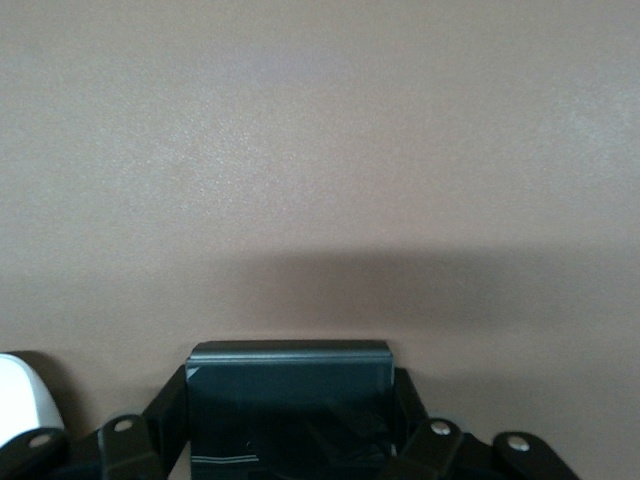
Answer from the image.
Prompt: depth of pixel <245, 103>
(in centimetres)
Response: approx. 14.5 cm

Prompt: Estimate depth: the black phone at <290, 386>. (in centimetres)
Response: approx. 13.3 cm

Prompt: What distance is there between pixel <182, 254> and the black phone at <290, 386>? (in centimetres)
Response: approx. 6.4 cm

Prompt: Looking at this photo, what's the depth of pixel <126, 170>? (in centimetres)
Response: approx. 14.6 cm

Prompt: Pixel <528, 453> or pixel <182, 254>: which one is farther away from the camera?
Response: pixel <182, 254>

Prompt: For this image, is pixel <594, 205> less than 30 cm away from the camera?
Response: yep

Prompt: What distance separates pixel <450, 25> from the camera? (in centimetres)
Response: approx. 14.4 cm

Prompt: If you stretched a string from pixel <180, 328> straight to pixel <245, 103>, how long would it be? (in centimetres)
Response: approx. 9.0 cm

